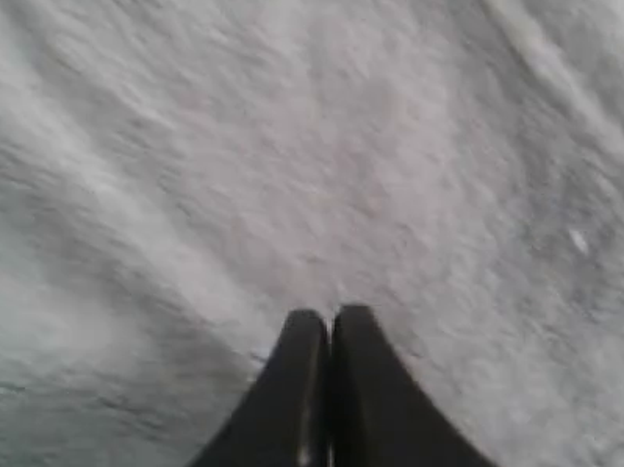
From where this photo was taken, how far away is pixel (x=219, y=219)?
=> 13 cm
From where this photo was taken, how far away is pixel (x=171, y=192)?
=> 13 cm
From where this photo was taken, how far away is pixel (x=529, y=374)?
=> 15 cm
From where this photo was taken, how far away is pixel (x=338, y=347)?
=> 11 cm
From where this photo was taken, how far away is pixel (x=2, y=188)?
=> 13 cm
From where this photo was taken, how far away is pixel (x=28, y=419)?
=> 14 cm
